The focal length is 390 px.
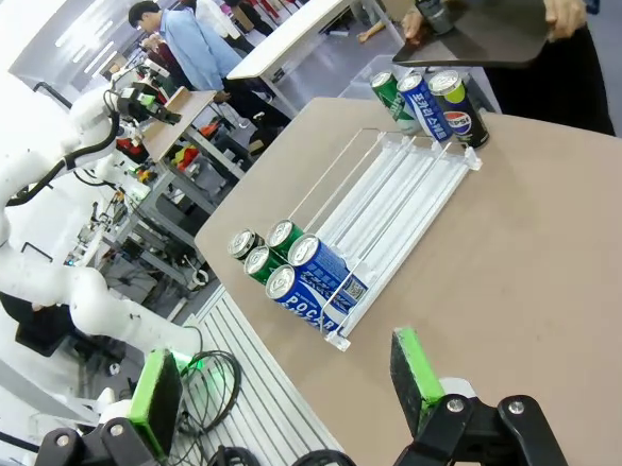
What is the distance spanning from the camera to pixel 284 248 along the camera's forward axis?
0.578m

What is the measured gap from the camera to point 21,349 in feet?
8.749

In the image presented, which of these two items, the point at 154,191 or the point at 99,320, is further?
the point at 154,191

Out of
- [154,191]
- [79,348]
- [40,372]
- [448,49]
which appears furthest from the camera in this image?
[79,348]

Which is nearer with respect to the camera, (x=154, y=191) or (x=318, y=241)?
(x=318, y=241)

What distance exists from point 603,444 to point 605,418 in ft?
0.091

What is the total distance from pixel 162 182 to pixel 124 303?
1.727 metres

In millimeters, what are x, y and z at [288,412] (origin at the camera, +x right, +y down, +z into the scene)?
(-46, 369, 740)

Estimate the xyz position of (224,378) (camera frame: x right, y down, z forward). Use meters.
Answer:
(-0.215, 0.362, 0.906)

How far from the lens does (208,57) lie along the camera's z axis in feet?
7.026

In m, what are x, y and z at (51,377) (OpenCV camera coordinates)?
(-2.380, 1.307, 2.812)

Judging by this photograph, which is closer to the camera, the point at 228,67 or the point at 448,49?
the point at 448,49

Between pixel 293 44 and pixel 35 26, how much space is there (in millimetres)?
3361

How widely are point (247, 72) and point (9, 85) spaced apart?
313.9 cm

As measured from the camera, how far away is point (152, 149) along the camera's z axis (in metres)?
2.601

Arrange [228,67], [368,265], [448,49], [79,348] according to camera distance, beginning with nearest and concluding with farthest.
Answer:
[368,265] → [448,49] → [228,67] → [79,348]

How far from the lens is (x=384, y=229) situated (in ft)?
2.117

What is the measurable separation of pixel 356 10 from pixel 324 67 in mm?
725

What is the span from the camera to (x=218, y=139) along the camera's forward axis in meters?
3.591

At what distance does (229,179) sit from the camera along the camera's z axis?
3594 mm

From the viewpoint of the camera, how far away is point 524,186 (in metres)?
0.517

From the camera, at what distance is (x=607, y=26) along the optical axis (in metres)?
1.680

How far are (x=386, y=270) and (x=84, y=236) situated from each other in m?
2.541
